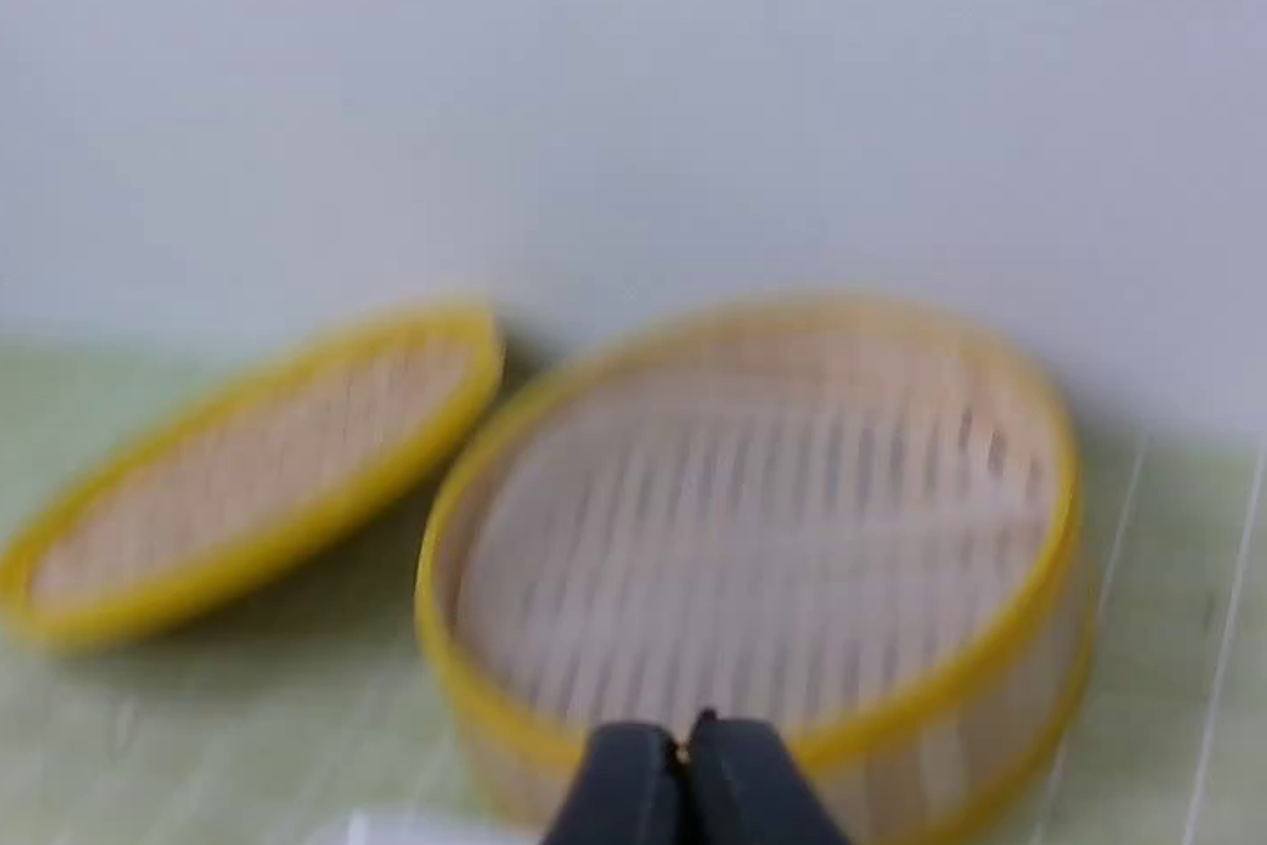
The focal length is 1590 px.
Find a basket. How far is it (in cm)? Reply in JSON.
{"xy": [755, 534], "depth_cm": 66.7}
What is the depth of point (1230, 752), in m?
0.56
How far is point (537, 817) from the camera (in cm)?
57.8
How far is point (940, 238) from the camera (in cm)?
69.0
